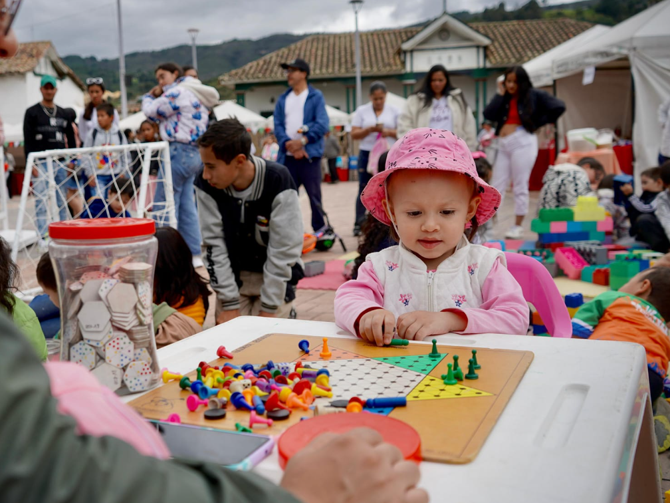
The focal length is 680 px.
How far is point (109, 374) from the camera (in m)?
1.363
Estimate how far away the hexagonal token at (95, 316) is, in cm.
131.5
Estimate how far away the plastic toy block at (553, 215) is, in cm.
653.9
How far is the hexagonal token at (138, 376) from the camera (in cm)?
138.3
